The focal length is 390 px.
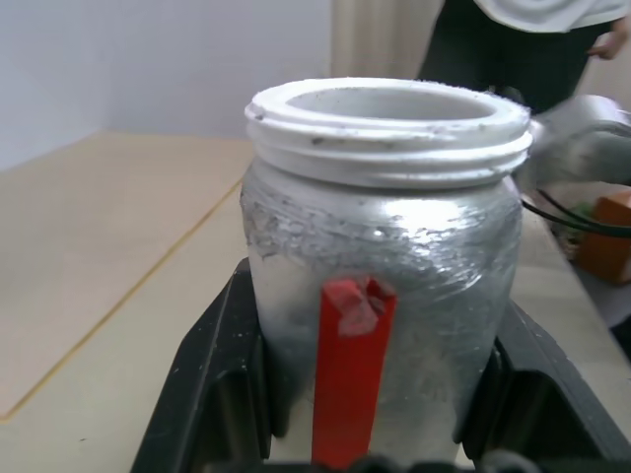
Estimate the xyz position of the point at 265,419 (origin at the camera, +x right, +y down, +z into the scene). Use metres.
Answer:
(-0.009, 0.031, 0.066)

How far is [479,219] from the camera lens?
56 mm

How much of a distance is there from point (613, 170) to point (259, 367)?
31.8 cm

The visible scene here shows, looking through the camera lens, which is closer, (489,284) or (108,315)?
(489,284)

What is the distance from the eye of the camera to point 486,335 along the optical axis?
0.060m

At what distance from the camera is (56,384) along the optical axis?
267 millimetres

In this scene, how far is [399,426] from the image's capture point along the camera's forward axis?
0.062 m

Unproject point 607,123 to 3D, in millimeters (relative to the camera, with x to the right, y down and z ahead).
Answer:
(205, -81, 270)

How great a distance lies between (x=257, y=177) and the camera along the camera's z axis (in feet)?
0.201

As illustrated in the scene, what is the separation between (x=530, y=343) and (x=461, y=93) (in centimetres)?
4.5

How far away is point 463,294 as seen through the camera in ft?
0.185

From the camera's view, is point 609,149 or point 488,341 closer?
point 488,341

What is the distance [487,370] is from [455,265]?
0.069ft

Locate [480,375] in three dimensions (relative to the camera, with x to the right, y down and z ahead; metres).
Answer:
(0.027, 0.023, 0.063)

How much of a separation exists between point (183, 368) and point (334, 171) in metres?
0.037

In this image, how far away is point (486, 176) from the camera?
0.179 feet

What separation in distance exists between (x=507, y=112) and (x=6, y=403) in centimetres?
33.2

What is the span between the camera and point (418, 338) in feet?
0.185

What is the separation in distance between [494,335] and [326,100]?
5.0 cm

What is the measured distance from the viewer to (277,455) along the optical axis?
0.236 ft

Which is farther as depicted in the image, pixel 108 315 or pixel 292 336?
pixel 108 315
